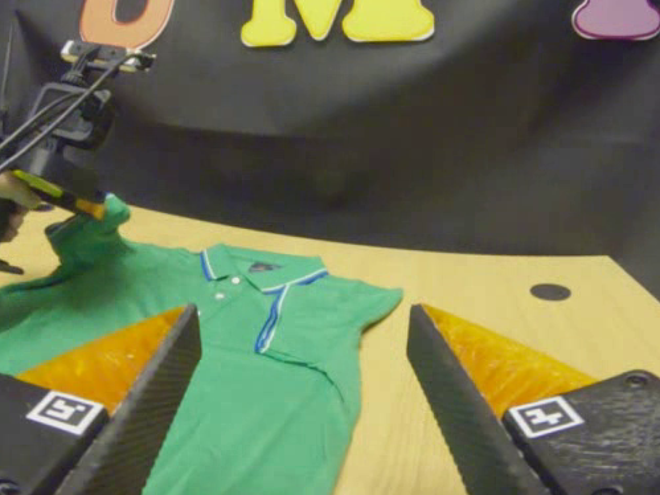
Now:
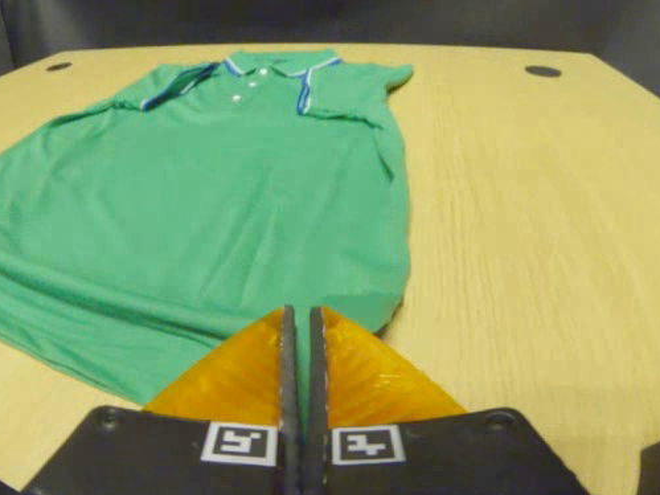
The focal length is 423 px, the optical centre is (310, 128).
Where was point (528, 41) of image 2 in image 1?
[544, 246]
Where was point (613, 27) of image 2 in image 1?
[637, 224]
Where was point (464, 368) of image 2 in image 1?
out of view
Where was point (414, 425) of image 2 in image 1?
on the gripper
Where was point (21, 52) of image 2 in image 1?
hidden
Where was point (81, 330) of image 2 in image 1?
out of view
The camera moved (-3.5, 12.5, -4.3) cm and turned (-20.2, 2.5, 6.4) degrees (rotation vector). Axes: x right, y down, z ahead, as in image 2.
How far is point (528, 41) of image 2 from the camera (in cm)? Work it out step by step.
Same point in image 1: (544, 246)
Lens distortion: too large to triangulate
Depth by eye ≈ 65.1 cm
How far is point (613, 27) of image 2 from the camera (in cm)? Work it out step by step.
Same point in image 1: (637, 224)
Lens distortion: too large to triangulate
Depth by eye ≈ 56.8 cm
